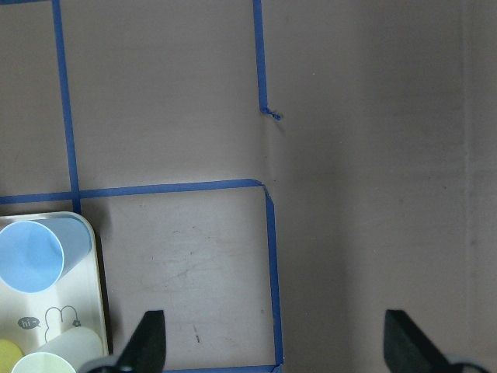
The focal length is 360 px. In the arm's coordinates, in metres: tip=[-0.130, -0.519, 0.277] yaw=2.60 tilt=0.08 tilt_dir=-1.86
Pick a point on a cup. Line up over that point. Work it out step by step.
Cup: pixel (40, 250)
Where the gripper would land: (267, 226)
Gap right in the image ≈ -0.275 m
Gap up in the image ≈ -0.022 m
Image right, in the arm's axes = (cos(yaw), sin(yaw)) = (cos(2.60), sin(2.60)) = (-0.857, 0.516)
Image up, in the arm's axes = (-sin(yaw), cos(yaw)) = (-0.516, -0.857)
Move = gap right × image right + gap up × image up = -0.275 × (-0.857, 0.516) + (-0.022) × (-0.516, -0.857) = (0.247, -0.123) m
Goal = tip + move = (-0.130, -0.519) + (0.247, -0.123) = (0.117, -0.642) m
Distance to move = √(0.247² + (-0.123)²) = 0.276 m
Lined up already (within 0.02 m)? 0.276 ≥ 0.02, so no
